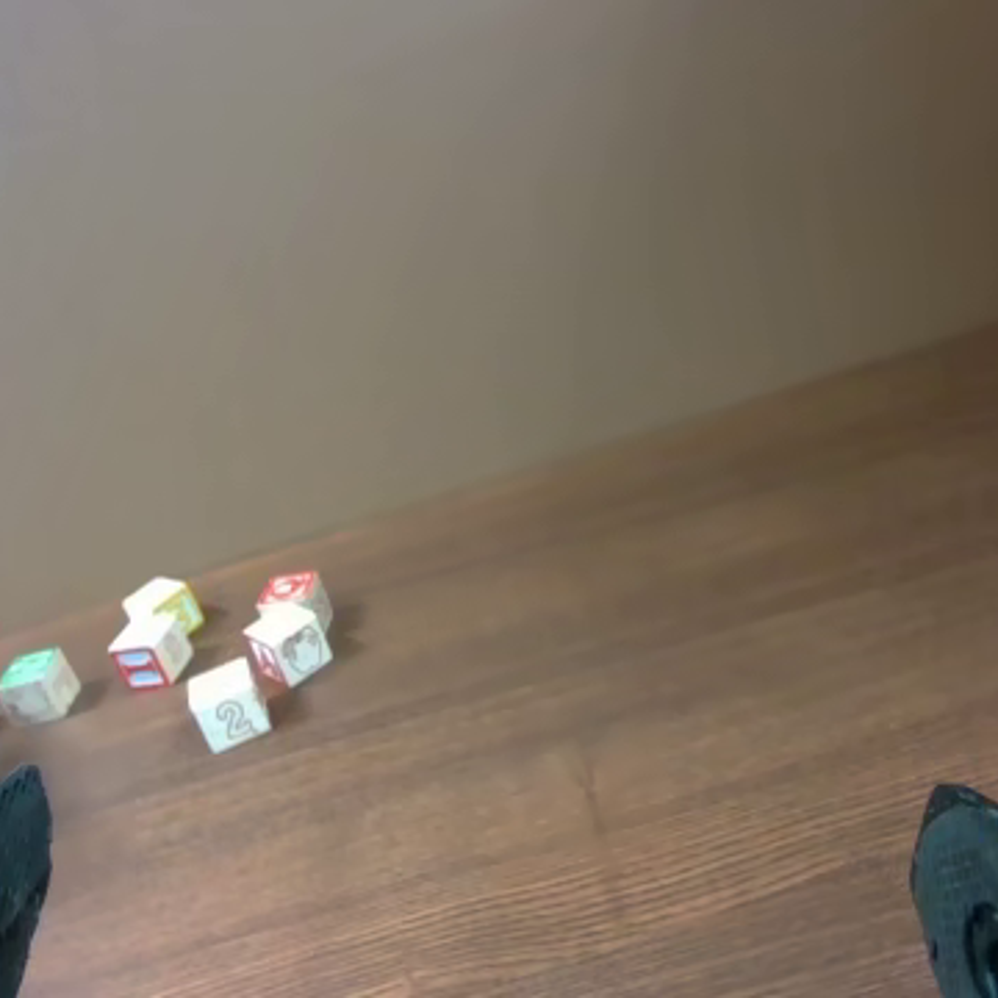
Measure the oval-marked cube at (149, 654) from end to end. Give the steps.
Physical size ≈ 4.0 cm
Opposite edges: (118, 670), (185, 636)
Size in the image = √((185 - 118)² + (670 - 636)²) = 75 px
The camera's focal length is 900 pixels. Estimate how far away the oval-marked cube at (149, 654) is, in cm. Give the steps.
Distance = focal length × physical size / size in the image = 900 × 4.0 / 75 = 48.0 cm
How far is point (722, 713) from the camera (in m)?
0.370
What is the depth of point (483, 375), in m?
0.609
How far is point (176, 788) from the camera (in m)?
0.421
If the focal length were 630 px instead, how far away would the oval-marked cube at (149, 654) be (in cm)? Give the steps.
Distance = focal length × physical size / size in the image = 630 × 4.0 / 75 = 33.6 cm
